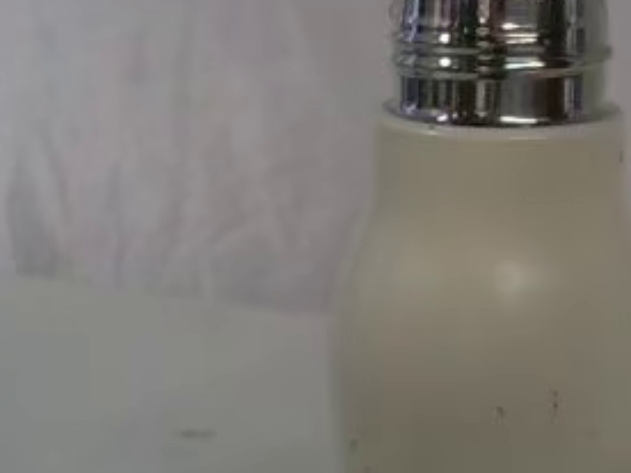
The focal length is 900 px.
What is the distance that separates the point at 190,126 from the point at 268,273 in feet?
0.407

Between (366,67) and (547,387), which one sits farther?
(366,67)

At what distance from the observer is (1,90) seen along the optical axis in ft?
2.530

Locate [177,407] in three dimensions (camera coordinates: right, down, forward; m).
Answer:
(-0.073, 0.093, 0.504)

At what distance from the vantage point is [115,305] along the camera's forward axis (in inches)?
25.87

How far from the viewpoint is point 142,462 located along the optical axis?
0.451 meters

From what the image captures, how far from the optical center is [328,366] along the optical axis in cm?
54.0

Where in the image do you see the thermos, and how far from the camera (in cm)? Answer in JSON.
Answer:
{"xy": [501, 453], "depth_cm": 16.2}

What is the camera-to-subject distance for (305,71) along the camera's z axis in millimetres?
641

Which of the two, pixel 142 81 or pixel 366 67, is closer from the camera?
pixel 366 67

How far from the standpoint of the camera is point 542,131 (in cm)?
15.9

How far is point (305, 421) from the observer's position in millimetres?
479

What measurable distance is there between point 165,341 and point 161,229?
16.2 cm

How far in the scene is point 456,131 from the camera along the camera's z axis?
162mm

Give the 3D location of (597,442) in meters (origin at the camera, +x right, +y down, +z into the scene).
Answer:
(0.053, 0.039, 0.164)

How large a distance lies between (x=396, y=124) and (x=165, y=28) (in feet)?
1.780

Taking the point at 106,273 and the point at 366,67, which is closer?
the point at 366,67

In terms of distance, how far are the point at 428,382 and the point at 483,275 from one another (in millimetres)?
22
